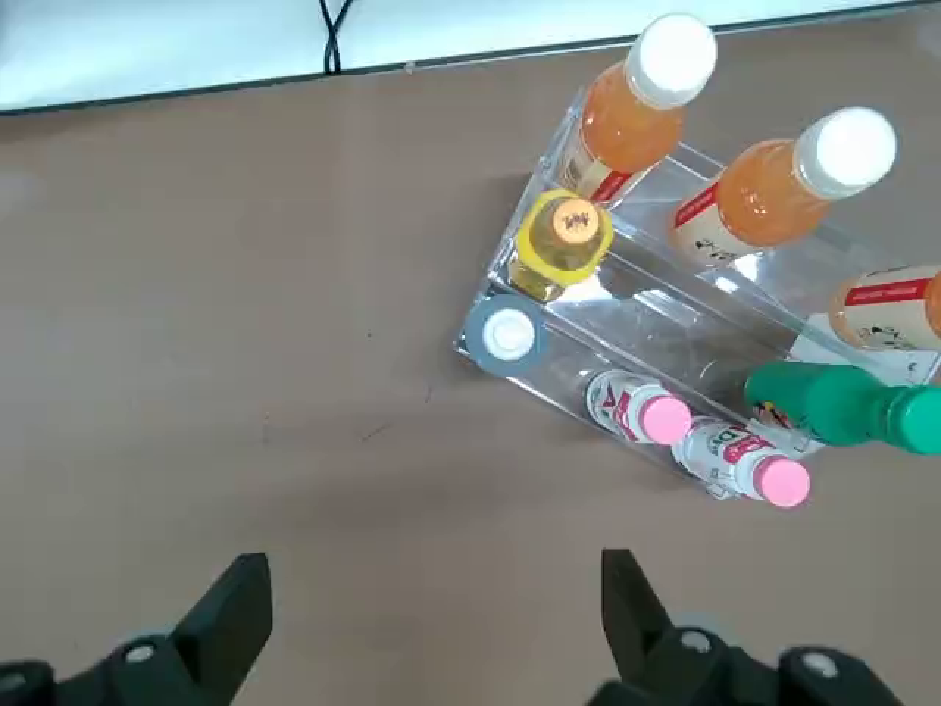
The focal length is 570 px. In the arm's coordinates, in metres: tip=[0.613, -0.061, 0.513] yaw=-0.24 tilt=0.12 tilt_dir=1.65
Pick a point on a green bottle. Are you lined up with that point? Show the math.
Green bottle: pixel (841, 405)
Going straight down, the gripper lands at: (483, 402)
Offset right in the picture ≈ 0.272 m
Offset up in the picture ≈ 0.016 m
Picture right, in the arm's axes = (cos(yaw), sin(yaw)) = (cos(-0.24), sin(-0.24)) = (0.971, -0.238)
Picture up, in the arm's axes = (-sin(yaw), cos(yaw)) = (0.238, 0.971)
Move = offset right · picture right + offset up · picture up = 0.272 · (0.971, -0.238) + 0.016 · (0.238, 0.971) = (0.268, -0.049) m
Target = tip + move = (0.613, -0.061) + (0.268, -0.049) = (0.881, -0.110) m
Length of the move = √(0.268² + (-0.049)²) = 0.272 m
Lined up (within 0.02 m)? 0.272 ≥ 0.02, so no
